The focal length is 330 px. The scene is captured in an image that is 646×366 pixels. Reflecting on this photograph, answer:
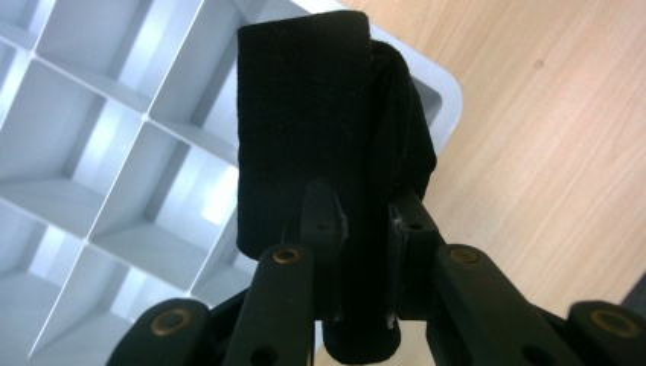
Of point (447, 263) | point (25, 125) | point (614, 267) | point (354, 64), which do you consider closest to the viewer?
point (447, 263)

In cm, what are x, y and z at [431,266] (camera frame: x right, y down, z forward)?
(2.5, 1.9, 7.5)

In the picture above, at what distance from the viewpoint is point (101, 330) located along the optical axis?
21.6 cm

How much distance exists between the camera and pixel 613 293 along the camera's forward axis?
0.237 m

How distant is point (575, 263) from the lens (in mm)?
233

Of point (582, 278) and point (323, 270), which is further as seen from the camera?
point (582, 278)

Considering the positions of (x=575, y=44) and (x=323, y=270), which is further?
(x=575, y=44)

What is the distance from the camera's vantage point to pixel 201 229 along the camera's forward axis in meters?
0.224

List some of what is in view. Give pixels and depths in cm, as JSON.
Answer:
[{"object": "folded black fabric strap", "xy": [320, 130], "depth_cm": 9.5}]

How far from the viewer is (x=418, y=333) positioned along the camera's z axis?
9.39 inches

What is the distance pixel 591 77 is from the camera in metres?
0.214

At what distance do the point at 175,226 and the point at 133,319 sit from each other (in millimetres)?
77

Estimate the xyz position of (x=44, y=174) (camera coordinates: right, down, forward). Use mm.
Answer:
(-173, -5, 204)

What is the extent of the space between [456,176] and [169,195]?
0.193 metres

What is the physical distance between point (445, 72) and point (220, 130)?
142 mm

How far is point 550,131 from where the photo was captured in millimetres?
219

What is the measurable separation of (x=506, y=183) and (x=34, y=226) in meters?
0.324

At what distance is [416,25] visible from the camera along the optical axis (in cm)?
20.8
